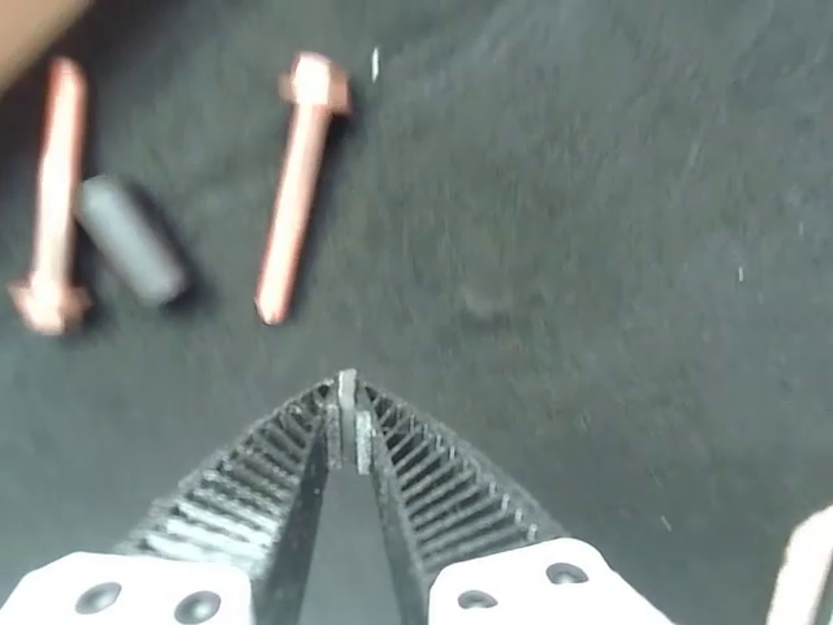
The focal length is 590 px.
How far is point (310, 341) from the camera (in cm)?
18.4
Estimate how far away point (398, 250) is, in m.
0.18
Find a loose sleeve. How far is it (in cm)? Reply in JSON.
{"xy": [132, 240], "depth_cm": 17.3}
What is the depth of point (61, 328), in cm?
18.3
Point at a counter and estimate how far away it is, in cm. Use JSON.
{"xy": [586, 261], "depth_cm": 17.9}
